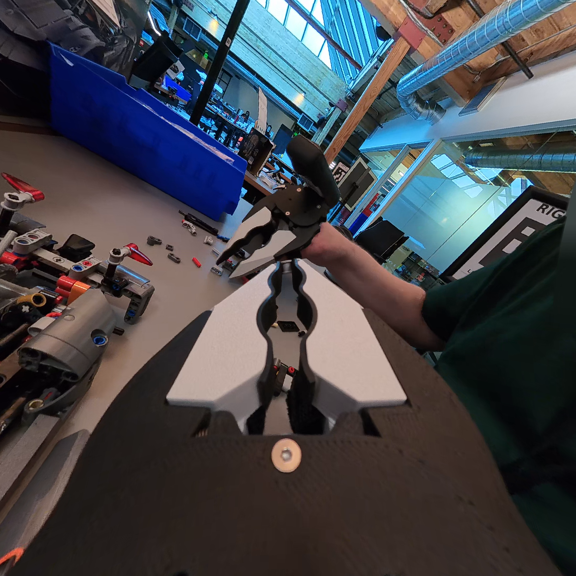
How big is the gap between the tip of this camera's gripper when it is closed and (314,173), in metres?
0.164

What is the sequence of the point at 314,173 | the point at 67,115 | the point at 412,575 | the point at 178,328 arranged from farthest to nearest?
the point at 67,115
the point at 314,173
the point at 178,328
the point at 412,575

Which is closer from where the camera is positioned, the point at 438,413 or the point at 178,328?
the point at 438,413

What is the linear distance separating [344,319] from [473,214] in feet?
12.750

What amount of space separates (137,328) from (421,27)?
15.314 ft

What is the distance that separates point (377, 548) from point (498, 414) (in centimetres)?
30.7

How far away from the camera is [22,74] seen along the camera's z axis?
12.00 inches

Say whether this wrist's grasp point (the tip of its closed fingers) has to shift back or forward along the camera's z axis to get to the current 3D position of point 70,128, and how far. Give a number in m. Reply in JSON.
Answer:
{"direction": "forward", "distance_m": 0.206}

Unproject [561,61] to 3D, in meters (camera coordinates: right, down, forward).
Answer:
(2.663, -2.202, 2.351)

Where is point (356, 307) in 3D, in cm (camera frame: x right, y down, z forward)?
(2.7, 0.8, 9.6)

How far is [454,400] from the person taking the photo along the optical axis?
6.4 cm

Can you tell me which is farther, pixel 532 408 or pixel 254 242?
pixel 254 242

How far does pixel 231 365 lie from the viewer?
2.85 inches

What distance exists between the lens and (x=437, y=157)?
148.51 inches

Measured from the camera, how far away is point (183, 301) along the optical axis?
0.243 meters

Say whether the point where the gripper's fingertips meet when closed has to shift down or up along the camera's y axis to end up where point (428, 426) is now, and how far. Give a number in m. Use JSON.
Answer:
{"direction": "down", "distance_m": 0.049}

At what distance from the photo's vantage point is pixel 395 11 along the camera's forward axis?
303.9 cm

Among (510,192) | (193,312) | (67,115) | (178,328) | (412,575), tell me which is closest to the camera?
(412,575)

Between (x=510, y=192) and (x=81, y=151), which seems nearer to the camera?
(x=81, y=151)

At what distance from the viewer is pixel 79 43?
354mm

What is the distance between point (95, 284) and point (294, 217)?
228mm

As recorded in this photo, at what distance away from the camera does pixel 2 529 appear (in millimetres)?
89

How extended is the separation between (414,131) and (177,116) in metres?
5.391

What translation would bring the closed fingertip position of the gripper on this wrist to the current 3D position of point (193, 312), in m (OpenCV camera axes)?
(-0.094, 0.039, 0.087)

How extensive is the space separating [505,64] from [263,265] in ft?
15.569

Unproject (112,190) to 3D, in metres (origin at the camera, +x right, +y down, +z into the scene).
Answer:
(-0.236, -0.131, 0.324)

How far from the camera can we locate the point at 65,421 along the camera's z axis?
0.409 ft
